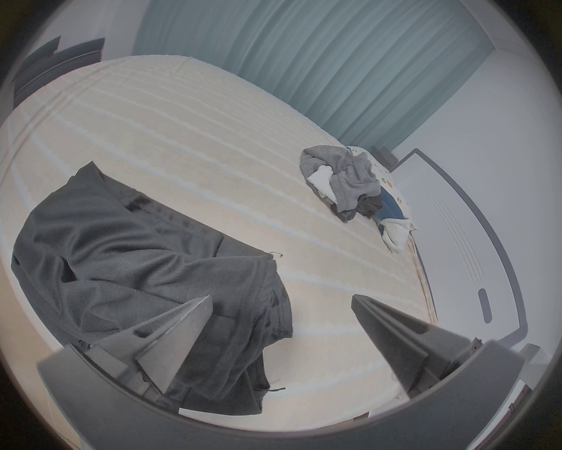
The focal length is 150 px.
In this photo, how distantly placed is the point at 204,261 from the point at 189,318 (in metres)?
0.084

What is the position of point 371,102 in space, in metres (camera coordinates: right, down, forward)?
(0.838, -1.123, 1.020)

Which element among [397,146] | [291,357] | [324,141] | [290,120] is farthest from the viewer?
[397,146]

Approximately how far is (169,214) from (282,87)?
155.4cm

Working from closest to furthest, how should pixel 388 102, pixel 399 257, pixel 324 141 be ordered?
pixel 399 257
pixel 324 141
pixel 388 102

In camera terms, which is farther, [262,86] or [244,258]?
[262,86]

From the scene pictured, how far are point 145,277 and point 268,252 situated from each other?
6.01 inches

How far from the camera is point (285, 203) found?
0.292 m

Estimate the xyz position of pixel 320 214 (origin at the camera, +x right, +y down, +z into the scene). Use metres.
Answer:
(0.092, -0.024, 0.341)

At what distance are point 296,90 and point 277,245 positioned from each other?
151.8cm

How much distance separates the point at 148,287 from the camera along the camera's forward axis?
0.105 m

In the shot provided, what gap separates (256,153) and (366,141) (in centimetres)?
155.6

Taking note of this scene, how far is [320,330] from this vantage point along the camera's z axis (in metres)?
0.190

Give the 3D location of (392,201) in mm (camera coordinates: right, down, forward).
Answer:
(405, -85, 469)

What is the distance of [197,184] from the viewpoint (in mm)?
207

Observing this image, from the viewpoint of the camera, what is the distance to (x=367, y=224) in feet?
1.563

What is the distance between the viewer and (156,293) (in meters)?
0.107

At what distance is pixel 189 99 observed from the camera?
0.320 meters

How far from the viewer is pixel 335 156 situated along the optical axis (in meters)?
0.396

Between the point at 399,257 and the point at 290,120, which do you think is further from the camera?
the point at 290,120

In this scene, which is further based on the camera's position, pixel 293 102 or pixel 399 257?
pixel 293 102

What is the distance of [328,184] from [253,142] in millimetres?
216

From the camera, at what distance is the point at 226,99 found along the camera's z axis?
439 millimetres
